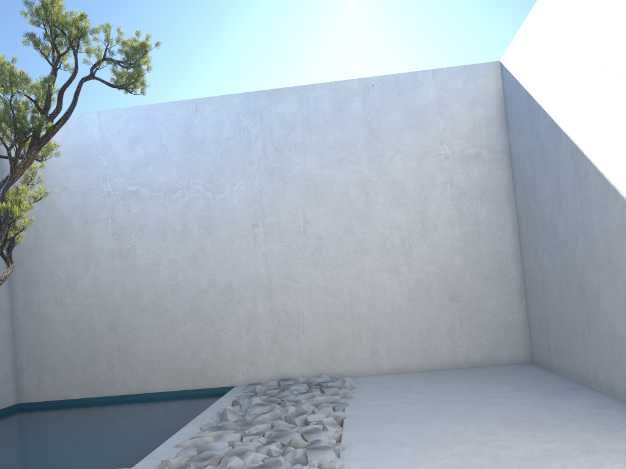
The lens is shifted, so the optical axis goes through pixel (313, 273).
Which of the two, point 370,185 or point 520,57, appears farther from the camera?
point 370,185

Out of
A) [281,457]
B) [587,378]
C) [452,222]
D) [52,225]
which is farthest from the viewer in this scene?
[52,225]

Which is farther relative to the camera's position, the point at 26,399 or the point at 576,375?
the point at 26,399

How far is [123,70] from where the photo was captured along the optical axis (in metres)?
2.96

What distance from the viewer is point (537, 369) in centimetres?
444

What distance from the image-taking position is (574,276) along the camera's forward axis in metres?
3.71

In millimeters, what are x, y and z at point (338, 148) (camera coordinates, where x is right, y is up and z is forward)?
(236, 1171, 5036)

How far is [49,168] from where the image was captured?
527 centimetres

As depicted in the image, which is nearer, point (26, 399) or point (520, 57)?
point (520, 57)

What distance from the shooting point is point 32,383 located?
5215mm

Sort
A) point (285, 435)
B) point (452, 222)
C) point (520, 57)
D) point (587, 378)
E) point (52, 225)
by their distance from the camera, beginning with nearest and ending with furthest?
1. point (285, 435)
2. point (587, 378)
3. point (520, 57)
4. point (452, 222)
5. point (52, 225)

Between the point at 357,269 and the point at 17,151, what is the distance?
308cm

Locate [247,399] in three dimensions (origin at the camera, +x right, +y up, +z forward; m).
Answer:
(-0.50, -0.97, 4.17)

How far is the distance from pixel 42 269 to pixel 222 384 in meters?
2.09

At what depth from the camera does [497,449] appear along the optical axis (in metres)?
2.49

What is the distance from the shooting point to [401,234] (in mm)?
4964

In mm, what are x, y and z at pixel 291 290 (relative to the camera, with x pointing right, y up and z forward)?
(-196, -155, 5033)

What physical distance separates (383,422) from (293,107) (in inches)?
124

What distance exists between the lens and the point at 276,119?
509 centimetres

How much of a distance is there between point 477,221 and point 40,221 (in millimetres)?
4158

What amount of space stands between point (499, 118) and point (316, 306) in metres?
2.40

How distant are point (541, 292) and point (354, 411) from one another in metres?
1.97

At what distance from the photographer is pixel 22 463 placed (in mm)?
3197
